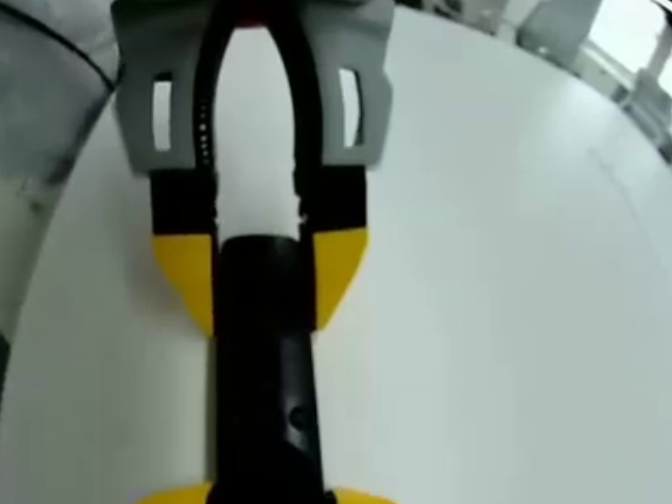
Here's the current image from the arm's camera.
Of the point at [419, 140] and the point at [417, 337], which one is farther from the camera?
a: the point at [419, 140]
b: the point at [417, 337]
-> a
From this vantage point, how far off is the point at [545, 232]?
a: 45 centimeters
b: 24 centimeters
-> b
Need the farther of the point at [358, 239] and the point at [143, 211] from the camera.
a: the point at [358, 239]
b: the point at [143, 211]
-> b
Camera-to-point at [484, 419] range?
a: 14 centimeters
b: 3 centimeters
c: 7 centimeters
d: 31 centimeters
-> a
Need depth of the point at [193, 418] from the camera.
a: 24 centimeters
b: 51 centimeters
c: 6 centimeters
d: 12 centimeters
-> d
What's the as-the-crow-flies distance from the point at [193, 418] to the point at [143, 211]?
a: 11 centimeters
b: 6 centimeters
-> a
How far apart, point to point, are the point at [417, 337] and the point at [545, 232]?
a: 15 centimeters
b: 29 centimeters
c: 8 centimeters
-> a
